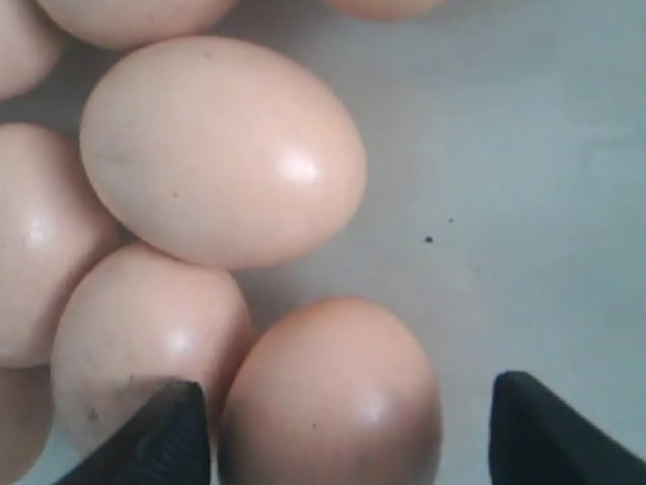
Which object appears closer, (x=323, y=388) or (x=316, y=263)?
(x=323, y=388)

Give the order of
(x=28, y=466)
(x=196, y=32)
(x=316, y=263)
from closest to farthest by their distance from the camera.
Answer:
(x=196, y=32) → (x=316, y=263) → (x=28, y=466)

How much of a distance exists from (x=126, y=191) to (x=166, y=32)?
0.103ft

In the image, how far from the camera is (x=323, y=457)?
0.341 ft

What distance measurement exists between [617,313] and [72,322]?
10.7 cm

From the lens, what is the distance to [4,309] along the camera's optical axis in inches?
5.54

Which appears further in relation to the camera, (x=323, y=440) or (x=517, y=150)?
(x=517, y=150)

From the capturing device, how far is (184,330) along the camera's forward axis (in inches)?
4.90

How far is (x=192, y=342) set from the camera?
124mm

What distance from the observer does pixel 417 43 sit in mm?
132

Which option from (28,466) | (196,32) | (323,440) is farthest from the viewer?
(28,466)

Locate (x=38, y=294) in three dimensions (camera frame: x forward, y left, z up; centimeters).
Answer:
(14.2, 6.0, -1.1)

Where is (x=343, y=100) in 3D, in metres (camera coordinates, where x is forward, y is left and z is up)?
(0.142, -0.004, 0.031)

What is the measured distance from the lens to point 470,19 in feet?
0.417

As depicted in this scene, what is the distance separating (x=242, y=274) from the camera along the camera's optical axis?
16.1 centimetres

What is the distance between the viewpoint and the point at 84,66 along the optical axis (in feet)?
0.549

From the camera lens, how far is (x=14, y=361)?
153 mm

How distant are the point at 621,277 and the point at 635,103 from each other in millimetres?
32

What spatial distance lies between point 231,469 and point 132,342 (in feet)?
0.100

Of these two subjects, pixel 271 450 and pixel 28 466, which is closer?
pixel 271 450

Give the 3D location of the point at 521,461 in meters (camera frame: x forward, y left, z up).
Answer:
(0.101, -0.030, -0.034)

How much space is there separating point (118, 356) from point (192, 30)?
0.062m

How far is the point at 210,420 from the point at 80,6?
0.079m
